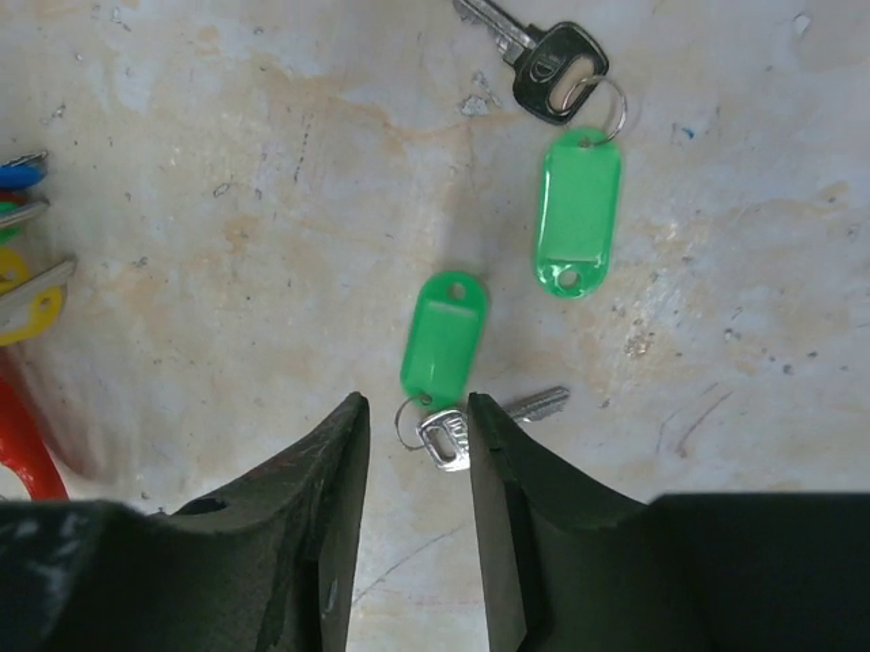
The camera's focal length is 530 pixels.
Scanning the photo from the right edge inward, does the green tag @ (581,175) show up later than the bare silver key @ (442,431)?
no
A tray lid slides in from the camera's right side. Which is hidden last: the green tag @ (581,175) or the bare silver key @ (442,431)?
the bare silver key
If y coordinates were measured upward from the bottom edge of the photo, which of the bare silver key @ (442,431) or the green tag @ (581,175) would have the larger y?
the green tag
